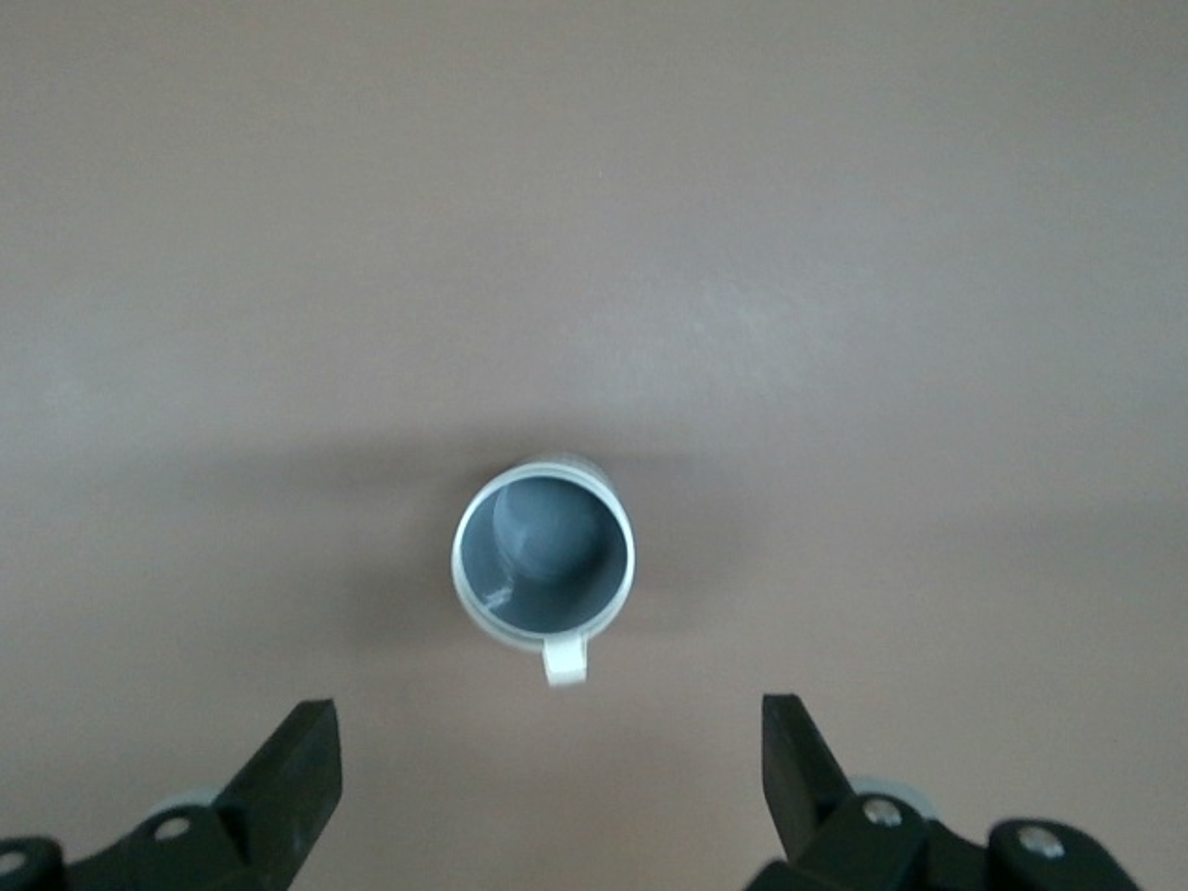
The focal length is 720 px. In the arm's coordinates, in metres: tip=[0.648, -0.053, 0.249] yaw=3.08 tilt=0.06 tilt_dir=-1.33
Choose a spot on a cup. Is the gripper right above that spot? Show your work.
Cup: pixel (542, 557)
Spot straight below the gripper: (584, 529)
Gap right in the picture ≈ -0.023 m
Gap up in the picture ≈ -0.015 m
Picture right, in the arm's axes = (cos(yaw), sin(yaw)) = (cos(3.08), sin(3.08)) = (-0.998, 0.062)
Picture up, in the arm's axes = (-sin(yaw), cos(yaw)) = (-0.062, -0.998)
Move = gap right × picture right + gap up × picture up = -0.023 × (-0.998, 0.062) + (-0.015) × (-0.062, -0.998) = (0.024, 0.014) m
Goal = tip + move = (0.648, -0.053) + (0.024, 0.014) = (0.672, -0.039) m
Length of the move = √(0.024² + 0.014²) = 0.028 m
Lined up (within 0.02 m)? 0.028 ≥ 0.02, so no
